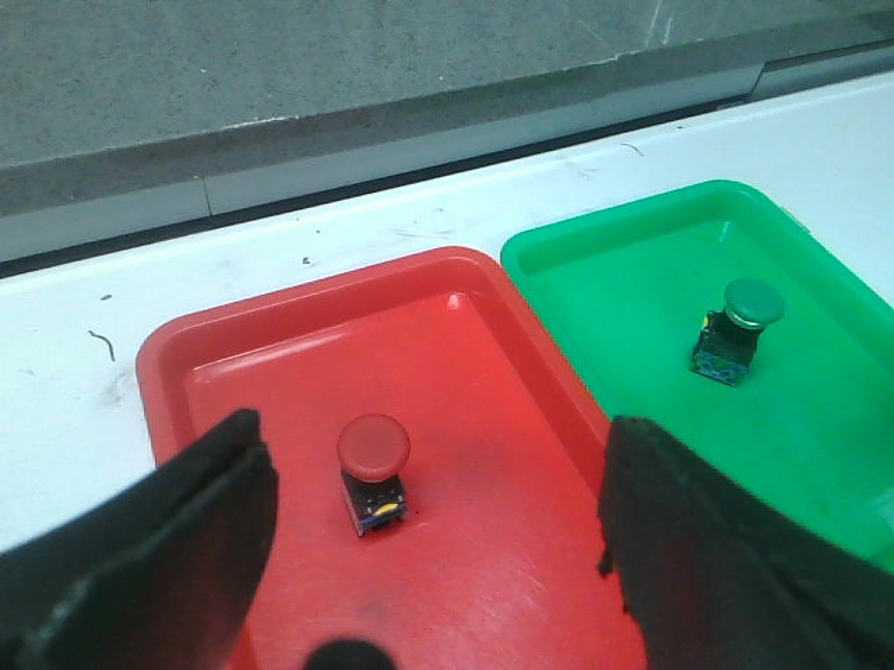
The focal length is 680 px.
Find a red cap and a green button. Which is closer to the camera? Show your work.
Red cap: pixel (373, 443), depth: about 35.8 cm
Green button: pixel (756, 306), depth: about 47.8 cm
Compare the depths: 35.8 < 47.8
Closer: red cap
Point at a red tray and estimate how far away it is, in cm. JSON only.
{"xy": [426, 338], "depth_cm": 50.3}
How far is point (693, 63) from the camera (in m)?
0.65
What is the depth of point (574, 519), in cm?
41.7
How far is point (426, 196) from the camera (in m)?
0.61
